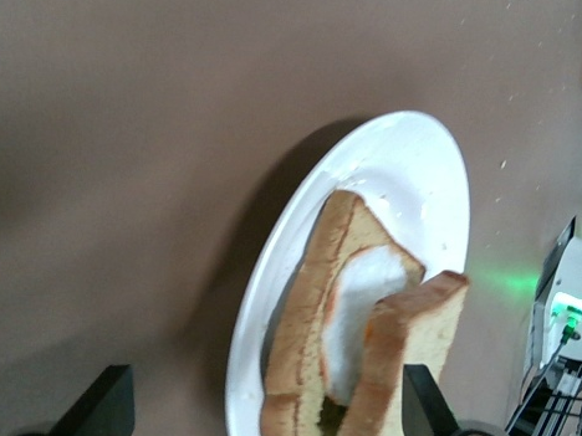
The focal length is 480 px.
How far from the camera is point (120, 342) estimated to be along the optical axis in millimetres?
193

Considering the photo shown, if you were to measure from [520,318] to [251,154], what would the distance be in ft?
1.972

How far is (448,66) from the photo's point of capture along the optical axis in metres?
0.343

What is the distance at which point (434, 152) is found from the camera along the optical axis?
286mm

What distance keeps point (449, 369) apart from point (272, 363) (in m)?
0.318

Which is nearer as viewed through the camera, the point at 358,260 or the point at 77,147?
the point at 77,147

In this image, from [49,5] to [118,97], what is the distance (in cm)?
3.5

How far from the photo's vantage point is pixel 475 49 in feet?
1.221

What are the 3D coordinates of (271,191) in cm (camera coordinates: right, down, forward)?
(-0.9, -1.3, 23.7)

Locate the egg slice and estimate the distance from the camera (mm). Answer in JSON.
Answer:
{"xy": [364, 302], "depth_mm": 270}

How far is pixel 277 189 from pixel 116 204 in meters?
0.085

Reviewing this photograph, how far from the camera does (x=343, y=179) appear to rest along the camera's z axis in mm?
259

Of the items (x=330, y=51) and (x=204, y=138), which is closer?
(x=204, y=138)

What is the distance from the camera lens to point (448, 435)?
0.375ft

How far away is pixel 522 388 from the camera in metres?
0.804

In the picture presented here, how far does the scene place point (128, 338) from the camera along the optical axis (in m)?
0.195

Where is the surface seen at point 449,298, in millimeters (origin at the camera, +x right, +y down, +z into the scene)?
(90, 46, 273)

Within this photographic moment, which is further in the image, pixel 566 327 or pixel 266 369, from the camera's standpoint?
pixel 566 327
